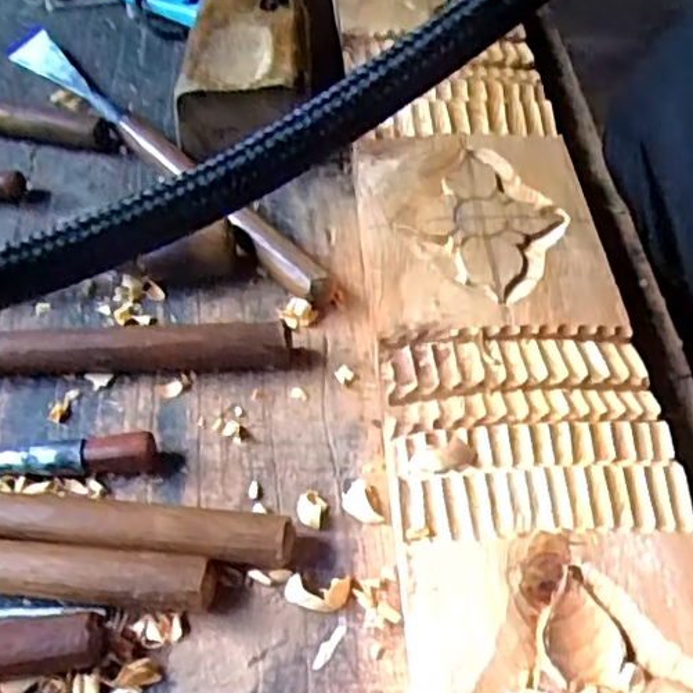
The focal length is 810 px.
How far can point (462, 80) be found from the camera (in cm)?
41.4

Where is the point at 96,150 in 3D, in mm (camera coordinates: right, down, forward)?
(-129, -101, 418)

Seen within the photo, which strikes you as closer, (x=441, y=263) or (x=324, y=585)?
(x=324, y=585)

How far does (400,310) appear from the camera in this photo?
1.043ft

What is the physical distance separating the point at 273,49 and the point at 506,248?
158mm

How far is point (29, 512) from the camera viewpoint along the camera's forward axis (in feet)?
0.920

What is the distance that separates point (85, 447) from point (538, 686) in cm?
17.7

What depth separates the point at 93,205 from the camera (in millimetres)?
398

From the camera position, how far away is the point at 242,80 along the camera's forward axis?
38.4 cm

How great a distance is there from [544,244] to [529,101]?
0.103m

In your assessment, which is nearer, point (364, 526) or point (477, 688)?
point (477, 688)

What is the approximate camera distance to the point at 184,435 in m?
0.316

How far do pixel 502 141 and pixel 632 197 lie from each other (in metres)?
0.067

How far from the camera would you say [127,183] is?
1.335 ft

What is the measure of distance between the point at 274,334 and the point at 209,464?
58 mm

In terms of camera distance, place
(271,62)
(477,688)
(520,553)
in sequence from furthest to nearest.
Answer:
(271,62) → (520,553) → (477,688)

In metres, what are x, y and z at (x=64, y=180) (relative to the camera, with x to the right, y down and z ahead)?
(-0.141, -0.083, 0.405)

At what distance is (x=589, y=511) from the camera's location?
10.52 inches

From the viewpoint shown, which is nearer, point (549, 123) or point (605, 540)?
point (605, 540)

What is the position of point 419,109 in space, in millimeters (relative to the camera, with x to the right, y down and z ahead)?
(35, -114, 396)

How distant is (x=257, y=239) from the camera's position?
362 mm

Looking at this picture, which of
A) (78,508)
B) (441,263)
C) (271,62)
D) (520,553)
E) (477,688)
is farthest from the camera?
(271,62)

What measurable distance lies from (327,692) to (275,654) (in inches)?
0.81
